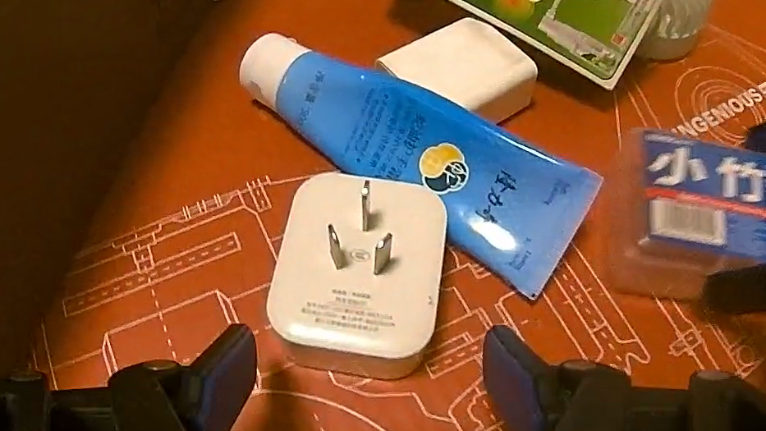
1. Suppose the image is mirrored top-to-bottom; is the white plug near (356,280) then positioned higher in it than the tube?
yes
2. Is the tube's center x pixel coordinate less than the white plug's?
no
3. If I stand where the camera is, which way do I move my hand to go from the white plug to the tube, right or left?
right
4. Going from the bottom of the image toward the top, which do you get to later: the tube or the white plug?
the tube
